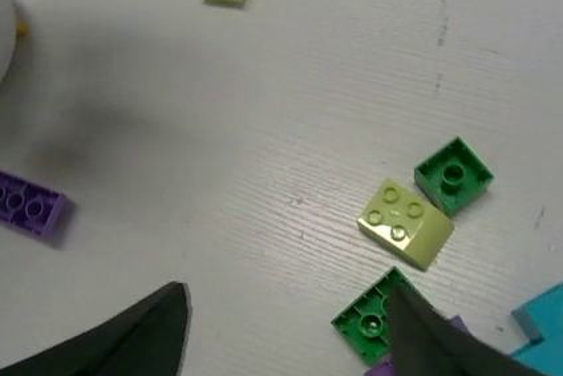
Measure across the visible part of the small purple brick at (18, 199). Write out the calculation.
Actual size ≈ 3.1 cm
Edge pixels: (9, 223), (26, 180)
Size in the image = √((26 - 9)² + (223 - 180)²) = 46 px
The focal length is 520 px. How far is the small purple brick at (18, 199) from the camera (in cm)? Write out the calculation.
Depth = focal length × actual size / size in the image = 520 × 3.1 / 46 = 35.0 cm
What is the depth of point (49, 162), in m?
0.367
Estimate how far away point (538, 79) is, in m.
0.318
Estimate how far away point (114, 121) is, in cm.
36.4
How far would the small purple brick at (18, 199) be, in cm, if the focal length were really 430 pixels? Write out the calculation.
Depth = focal length × actual size / size in the image = 430 × 3.1 / 46 = 29.0 cm
